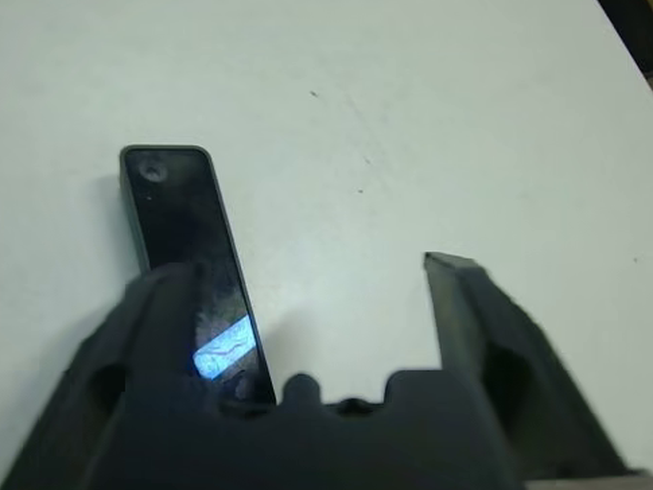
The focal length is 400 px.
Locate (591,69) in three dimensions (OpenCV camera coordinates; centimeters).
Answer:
(23.1, -15.2, 37.1)

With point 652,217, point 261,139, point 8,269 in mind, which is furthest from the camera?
point 652,217

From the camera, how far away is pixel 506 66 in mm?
290

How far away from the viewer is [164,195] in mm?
117

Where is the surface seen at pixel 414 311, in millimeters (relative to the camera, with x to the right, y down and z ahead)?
(39, 29, 175)

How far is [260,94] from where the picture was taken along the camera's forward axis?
17.0cm

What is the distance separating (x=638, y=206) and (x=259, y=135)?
32.6 cm

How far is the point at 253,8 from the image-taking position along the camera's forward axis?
18.4 cm

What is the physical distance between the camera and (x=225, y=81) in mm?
163

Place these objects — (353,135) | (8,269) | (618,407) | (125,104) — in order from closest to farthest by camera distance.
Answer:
(8,269), (125,104), (353,135), (618,407)

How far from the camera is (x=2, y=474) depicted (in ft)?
0.29

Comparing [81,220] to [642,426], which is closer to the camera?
[81,220]

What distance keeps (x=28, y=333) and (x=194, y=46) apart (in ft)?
0.39

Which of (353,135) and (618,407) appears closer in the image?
(353,135)

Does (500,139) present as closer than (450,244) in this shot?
No

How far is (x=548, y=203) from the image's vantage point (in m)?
0.26

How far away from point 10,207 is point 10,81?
41 millimetres

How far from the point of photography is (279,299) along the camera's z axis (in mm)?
144

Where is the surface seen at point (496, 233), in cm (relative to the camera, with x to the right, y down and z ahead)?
(9.3, -0.6, 22.5)

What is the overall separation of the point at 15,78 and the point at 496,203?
0.22 metres

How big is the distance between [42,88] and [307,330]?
0.380 feet

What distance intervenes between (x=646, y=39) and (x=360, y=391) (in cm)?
206.2

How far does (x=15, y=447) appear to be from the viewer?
0.09 metres
